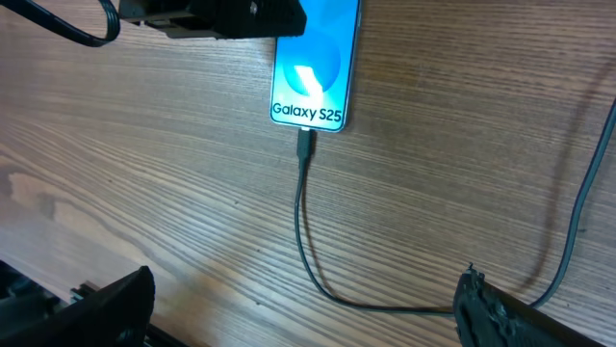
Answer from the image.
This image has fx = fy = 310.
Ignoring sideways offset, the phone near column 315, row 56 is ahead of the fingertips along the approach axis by 19.2 cm.
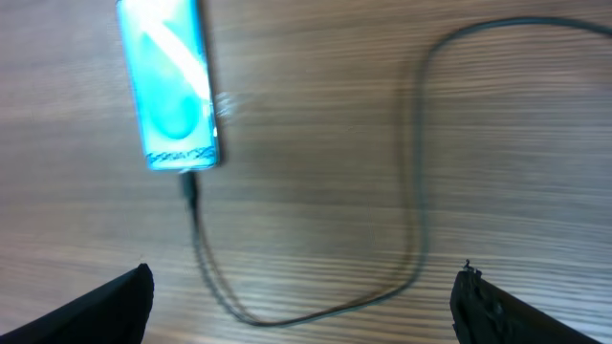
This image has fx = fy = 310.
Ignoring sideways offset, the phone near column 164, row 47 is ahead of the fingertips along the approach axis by 19.6 cm.
